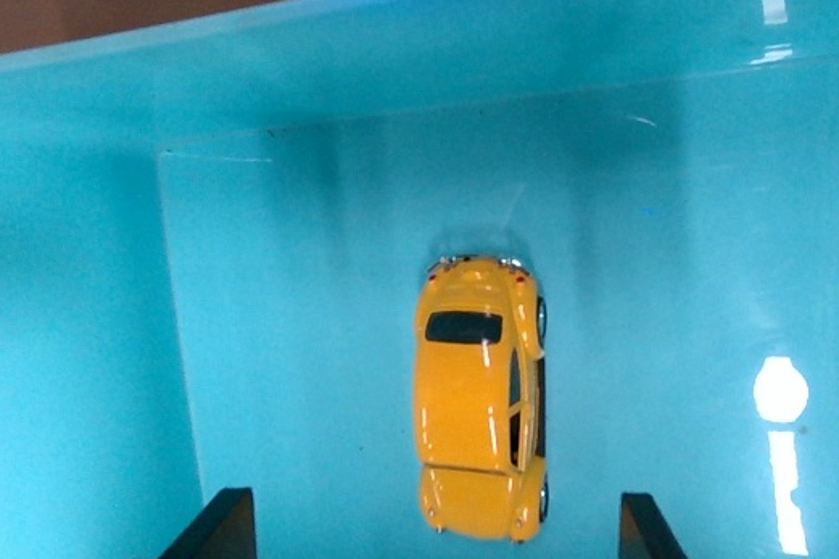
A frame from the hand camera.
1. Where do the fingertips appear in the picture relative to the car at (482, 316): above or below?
The fingertips appear below the car at (482, 316) in the picture.
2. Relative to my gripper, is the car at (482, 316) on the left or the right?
Right, that's it.
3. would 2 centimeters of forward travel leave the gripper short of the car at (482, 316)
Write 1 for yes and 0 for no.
1
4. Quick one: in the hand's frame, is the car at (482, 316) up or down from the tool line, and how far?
You'd move 4.2 centimeters up.
